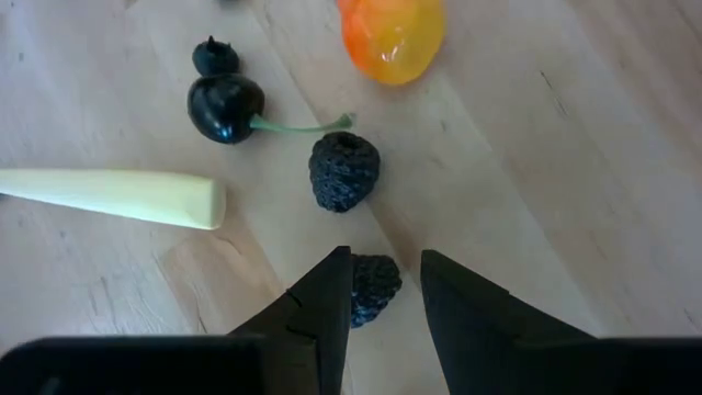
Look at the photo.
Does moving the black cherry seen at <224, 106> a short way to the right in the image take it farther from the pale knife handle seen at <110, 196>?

yes

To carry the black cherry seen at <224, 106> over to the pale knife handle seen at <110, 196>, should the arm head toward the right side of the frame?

no

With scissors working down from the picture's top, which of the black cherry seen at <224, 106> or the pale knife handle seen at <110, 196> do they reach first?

the black cherry

